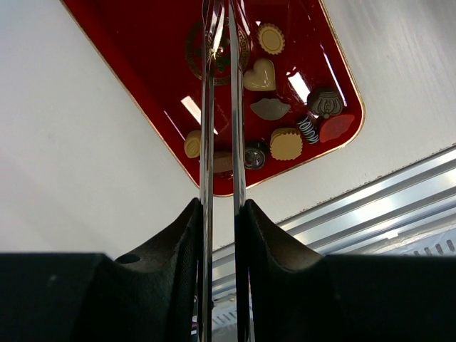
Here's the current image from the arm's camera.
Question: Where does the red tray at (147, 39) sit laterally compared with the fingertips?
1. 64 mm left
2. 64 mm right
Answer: 1

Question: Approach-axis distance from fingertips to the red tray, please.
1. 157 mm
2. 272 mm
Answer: 1

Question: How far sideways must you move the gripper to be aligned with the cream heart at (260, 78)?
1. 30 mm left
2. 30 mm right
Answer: 2

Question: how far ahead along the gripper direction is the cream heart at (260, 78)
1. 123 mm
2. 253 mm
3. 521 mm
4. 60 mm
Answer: 1

